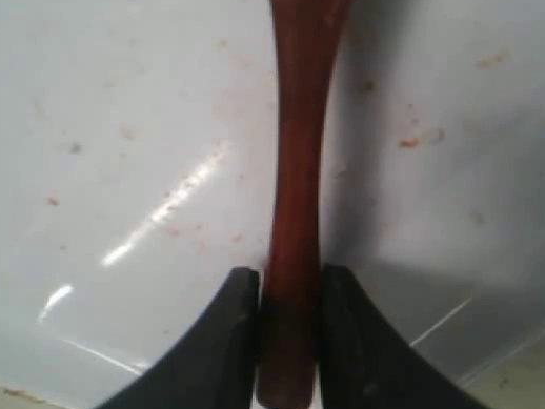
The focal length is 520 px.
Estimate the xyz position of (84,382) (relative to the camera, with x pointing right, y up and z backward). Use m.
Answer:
(-0.058, -0.055, -0.169)

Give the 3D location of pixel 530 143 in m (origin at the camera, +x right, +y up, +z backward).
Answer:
(0.053, 0.013, -0.105)

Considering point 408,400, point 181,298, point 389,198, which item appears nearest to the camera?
point 408,400

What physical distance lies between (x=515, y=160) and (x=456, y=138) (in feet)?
0.047

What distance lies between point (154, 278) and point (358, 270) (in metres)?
0.053

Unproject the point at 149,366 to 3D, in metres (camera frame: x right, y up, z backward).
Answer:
(-0.037, -0.049, -0.164)

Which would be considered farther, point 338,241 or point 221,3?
point 338,241

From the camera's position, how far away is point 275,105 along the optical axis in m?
0.103

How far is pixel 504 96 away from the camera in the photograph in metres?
0.098

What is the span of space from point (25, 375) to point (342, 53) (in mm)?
137

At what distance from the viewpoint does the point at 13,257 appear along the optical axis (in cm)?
13.8

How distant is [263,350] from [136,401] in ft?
0.149

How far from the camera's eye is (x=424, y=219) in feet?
0.394

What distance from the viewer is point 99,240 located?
13.1 centimetres

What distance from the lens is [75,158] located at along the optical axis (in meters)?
0.116

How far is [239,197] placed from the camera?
119 millimetres

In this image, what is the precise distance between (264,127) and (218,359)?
4.7cm

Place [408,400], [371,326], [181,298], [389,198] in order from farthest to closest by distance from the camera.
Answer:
[181,298]
[389,198]
[371,326]
[408,400]

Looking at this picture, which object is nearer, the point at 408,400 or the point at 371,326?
the point at 408,400

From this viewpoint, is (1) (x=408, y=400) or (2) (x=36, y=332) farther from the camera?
(2) (x=36, y=332)

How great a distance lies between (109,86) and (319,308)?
0.204 feet

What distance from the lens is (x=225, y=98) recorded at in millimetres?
103

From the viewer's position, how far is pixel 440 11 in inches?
3.51
